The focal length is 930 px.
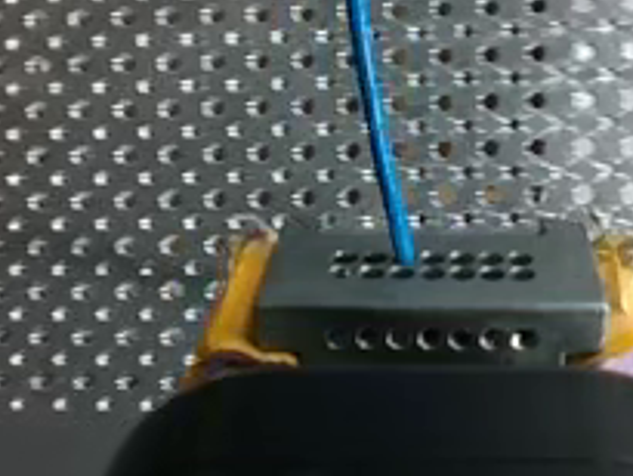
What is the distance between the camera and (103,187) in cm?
44.7

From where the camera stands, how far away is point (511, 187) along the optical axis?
405 millimetres

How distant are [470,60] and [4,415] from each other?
10.91 inches

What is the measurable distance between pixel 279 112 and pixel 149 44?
0.069 metres

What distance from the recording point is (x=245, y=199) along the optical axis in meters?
0.428

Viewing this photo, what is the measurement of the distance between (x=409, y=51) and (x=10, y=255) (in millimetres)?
209

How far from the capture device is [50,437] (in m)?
0.464

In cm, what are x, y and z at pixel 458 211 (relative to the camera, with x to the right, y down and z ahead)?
(6.3, -1.2, 41.1)

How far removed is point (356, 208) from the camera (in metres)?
0.416

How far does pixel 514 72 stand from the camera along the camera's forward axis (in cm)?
40.3

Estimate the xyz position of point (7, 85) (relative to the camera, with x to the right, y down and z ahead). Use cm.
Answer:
(-14.0, -7.0, 45.0)

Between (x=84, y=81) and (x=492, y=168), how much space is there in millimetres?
192

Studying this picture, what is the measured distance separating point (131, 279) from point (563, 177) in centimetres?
20.5

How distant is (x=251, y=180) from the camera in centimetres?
42.8

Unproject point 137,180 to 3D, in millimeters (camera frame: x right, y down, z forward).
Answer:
(-81, -26, 442)

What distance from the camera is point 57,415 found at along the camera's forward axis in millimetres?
462

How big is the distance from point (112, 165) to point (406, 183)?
0.448 feet

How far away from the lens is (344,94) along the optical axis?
16.41 inches
